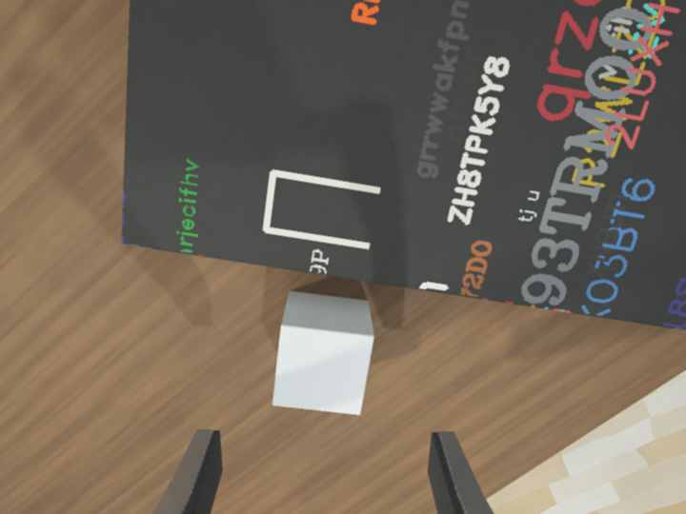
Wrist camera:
What's the z-distance of the surface at x=445, y=403 from the camera? Tell me briefly.
Estimated at 19.1 cm.

camera to the book near x=419, y=145 distance pls
Tell me briefly.
15.1 cm, roughly.

So how far away from us is the surface at x=185, y=37 in this picture? Tell me briefly.
Approximately 14.0 cm.

In this picture, how far from the camera is the block near x=323, y=353? Tell me briefly.
Maybe 15.1 cm.

What's the camera depth reading for the surface at x=562, y=417? Answer in a sentence.
It's about 19.4 cm away.

How much distance lies between the book near x=419, y=145 and the block near x=323, y=353, point to point? Tell me briefly.
Somewhere around 7.1 cm.

What's the range from the camera to the surface at x=252, y=287? Tell me briefly.
About 17.5 cm from the camera.

Verify: the surface at x=248, y=491 has smaller depth from the camera than the surface at x=513, y=105.
no

